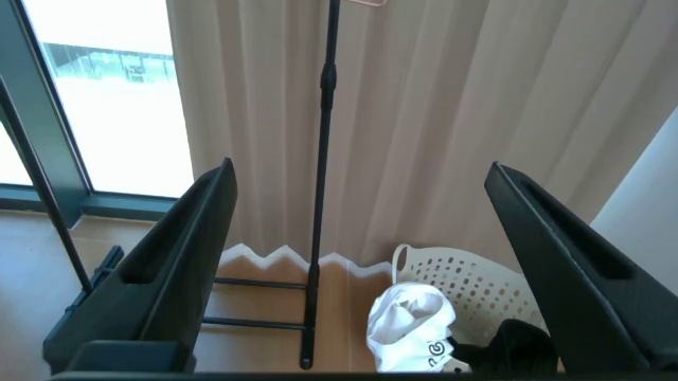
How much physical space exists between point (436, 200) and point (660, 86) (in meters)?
0.68

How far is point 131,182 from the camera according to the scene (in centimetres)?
150.3

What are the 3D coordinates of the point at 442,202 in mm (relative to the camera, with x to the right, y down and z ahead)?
(360, 40, 1178)

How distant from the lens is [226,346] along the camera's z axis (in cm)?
110.0

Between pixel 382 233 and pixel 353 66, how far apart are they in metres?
0.64

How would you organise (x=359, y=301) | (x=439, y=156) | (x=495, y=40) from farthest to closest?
(x=359, y=301), (x=439, y=156), (x=495, y=40)

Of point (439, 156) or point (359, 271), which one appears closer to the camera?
point (439, 156)

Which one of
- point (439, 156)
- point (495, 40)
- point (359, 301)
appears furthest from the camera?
point (359, 301)

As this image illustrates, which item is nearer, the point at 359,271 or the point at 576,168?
the point at 576,168

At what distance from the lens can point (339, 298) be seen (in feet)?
4.25

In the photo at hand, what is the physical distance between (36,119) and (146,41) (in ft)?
1.61

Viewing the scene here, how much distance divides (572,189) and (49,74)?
189.4cm

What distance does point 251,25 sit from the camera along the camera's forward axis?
868 mm

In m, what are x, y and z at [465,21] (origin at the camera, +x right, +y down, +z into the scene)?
(0.320, -0.423, 0.851)

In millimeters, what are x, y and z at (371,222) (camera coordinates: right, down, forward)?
(124, 115, 1250)

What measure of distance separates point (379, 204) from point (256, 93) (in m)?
0.55

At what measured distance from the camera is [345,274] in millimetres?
1391

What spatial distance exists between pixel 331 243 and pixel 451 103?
0.71 meters

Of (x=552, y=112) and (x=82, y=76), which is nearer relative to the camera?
(x=552, y=112)

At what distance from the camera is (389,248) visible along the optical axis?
1370 mm

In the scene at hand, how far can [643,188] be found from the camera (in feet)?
3.48

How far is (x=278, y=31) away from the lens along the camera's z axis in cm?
90.1

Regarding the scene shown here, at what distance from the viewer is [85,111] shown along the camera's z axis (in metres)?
1.30
